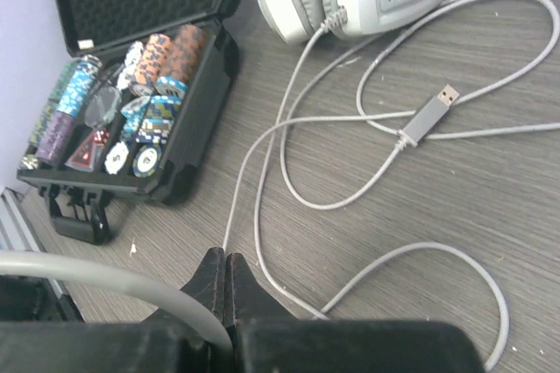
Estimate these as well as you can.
Question: If the white headset is struck on the side facing toward the USB plug, which way does it get knocked from the camera's view, left or right?
Answer: left

Question: Which side of the image is free of the USB plug, left or right?
Answer: left

Question: If this photo were mirrored horizontally, on which side of the gripper would the white headset appear, right or left?
Answer: left

